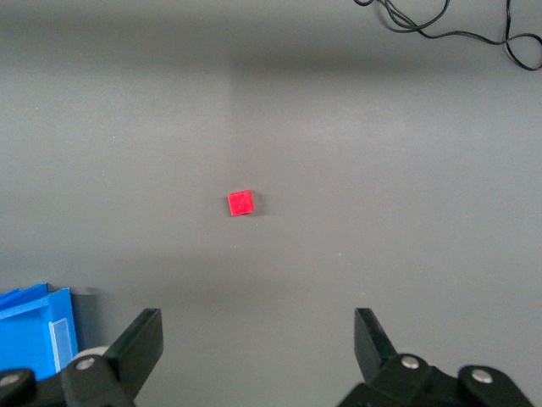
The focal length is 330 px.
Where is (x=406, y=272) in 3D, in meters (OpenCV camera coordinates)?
(0.242, 0.123, 0.592)

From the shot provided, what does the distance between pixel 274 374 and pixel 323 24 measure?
0.64 meters

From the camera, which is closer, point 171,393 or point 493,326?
point 493,326

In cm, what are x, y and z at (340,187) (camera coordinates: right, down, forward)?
(11.7, -3.0, 57.7)

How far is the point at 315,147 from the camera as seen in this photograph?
570mm

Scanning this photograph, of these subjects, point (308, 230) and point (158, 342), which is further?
point (308, 230)

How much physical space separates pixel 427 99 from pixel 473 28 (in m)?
0.13

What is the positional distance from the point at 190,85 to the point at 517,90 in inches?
21.75

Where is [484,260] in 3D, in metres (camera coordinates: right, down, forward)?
(0.379, 0.100, 0.582)

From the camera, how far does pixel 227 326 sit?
0.62 m

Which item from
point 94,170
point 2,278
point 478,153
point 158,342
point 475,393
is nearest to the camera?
point 475,393

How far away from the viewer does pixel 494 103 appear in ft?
1.79

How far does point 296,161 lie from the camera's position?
575mm

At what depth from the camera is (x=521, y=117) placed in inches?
21.50

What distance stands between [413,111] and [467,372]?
532 millimetres

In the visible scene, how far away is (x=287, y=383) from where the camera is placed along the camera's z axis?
2.083 ft

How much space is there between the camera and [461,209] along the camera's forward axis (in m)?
0.57

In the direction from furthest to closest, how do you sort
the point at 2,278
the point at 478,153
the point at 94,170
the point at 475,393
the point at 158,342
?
the point at 2,278 > the point at 94,170 > the point at 478,153 > the point at 158,342 > the point at 475,393

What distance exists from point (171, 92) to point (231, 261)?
1.045ft

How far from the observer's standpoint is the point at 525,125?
0.55 m

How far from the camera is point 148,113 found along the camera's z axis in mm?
577

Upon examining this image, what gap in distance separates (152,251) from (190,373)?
0.26 metres
